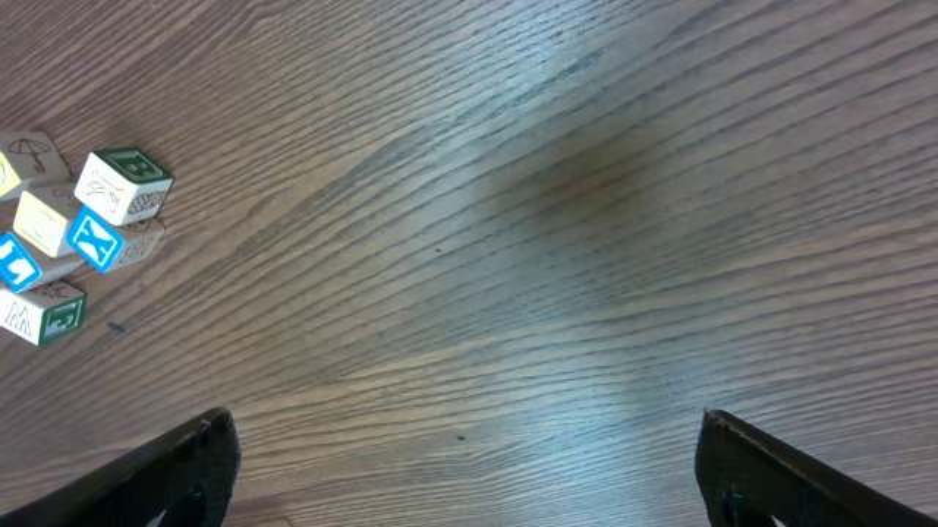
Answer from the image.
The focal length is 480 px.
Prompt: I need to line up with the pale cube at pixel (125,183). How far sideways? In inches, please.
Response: 7.2 left

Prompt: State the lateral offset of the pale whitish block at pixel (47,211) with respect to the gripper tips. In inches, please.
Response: 9.4 left

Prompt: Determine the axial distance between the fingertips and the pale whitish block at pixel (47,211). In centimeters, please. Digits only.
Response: 18.1

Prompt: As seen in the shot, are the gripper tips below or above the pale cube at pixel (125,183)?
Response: below

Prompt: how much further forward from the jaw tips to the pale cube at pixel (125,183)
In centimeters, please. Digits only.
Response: 17.4

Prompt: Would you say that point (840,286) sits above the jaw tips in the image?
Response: yes

